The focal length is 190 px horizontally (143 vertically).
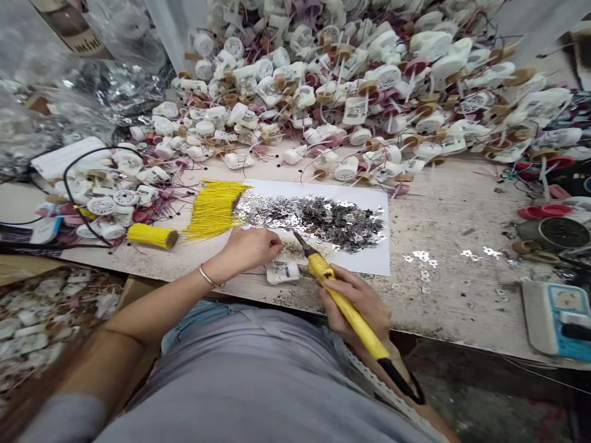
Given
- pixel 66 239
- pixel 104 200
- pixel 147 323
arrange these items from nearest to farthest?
pixel 147 323, pixel 104 200, pixel 66 239

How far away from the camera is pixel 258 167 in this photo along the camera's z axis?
0.408 m

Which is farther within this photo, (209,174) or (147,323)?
(209,174)

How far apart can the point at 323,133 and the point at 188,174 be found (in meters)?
0.300

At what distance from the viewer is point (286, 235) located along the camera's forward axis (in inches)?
14.23

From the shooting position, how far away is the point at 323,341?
0.323 meters

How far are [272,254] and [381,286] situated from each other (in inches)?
7.66

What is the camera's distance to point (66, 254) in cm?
29.7

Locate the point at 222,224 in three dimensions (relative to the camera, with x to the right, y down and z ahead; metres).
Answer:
(-0.139, 0.009, 0.350)

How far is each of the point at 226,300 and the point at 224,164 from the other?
0.393m

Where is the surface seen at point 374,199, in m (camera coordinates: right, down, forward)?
(0.145, -0.055, 0.409)

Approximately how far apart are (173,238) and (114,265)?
0.143 m

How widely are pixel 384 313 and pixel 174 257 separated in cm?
33.3

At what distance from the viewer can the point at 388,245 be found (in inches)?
14.95

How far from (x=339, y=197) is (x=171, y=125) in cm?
41.6

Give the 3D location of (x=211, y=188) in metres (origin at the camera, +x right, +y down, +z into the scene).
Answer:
(-0.174, -0.092, 0.372)

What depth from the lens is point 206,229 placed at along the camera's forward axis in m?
0.345

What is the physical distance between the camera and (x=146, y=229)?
0.292m

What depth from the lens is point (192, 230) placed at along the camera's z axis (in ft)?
1.121

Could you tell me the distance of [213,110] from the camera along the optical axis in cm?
35.5

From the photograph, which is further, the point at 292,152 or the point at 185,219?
the point at 292,152

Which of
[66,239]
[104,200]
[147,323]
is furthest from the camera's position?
[66,239]
